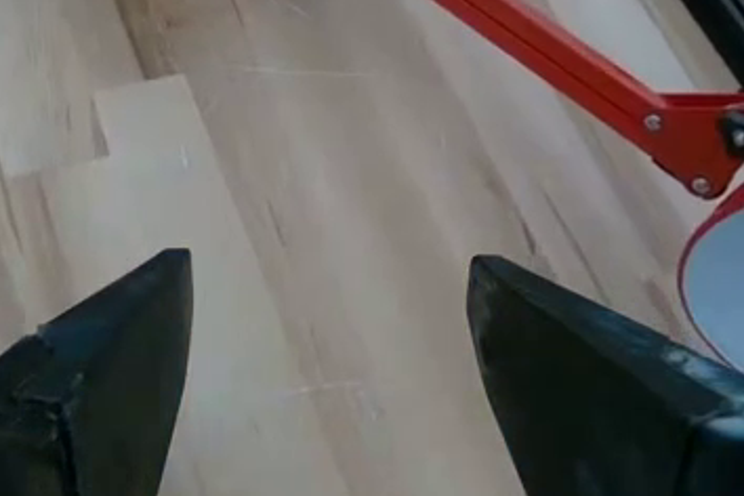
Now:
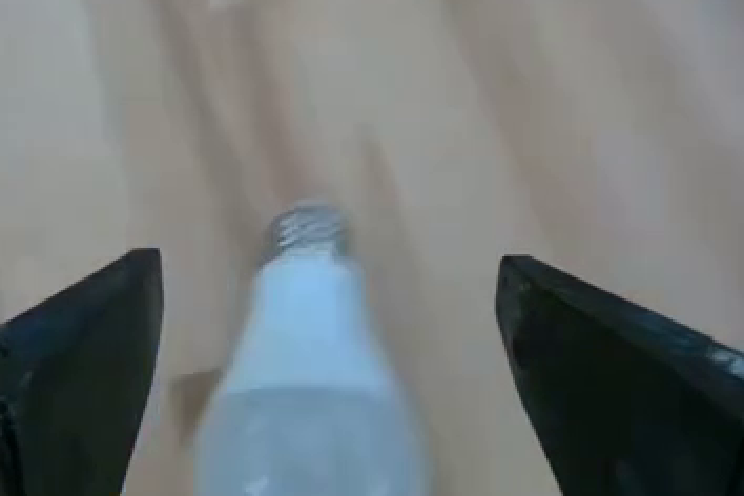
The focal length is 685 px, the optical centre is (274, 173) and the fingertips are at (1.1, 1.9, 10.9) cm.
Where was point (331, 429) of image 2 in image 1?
out of view
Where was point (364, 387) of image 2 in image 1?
out of view
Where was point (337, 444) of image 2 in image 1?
out of view
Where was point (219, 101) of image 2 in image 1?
[12, 263]
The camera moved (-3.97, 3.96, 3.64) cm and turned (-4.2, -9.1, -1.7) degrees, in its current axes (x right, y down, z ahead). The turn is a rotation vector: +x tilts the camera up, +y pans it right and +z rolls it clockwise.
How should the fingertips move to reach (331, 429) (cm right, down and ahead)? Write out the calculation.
In image 1: out of view, so can't triangulate
Depth ≈ 15.6 cm
Right of the camera = (x - centre x) · depth / focal length = (331 - 274) · 15.6 / 685 = 1.3 cm
Down from the camera = (y - centre y) · depth / focal length = (429 - 173) · 15.6 / 685 = 5.8 cm
Offset = (right, down, depth) - fingertips = (1.3, 5.8, 15.6) - (1.1, 1.9, 10.9) = (0.2, 3.9, 4.7) cm
Between the fingers? no
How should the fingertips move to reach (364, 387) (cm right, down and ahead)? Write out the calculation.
In image 1: out of view, so can't triangulate
Depth ≈ 16.4 cm
Right of the camera = (x - centre x) · depth / focal length = (364 - 274) · 16.4 / 685 = 2.2 cm
Down from the camera = (y - centre y) · depth / focal length = (387 - 173) · 16.4 / 685 = 5.1 cm
Offset = (right, down, depth) - fingertips = (2.2, 5.1, 16.4) - (1.1, 1.9, 10.9) = (1.1, 3.2, 5.5) cm
Between the fingers? no
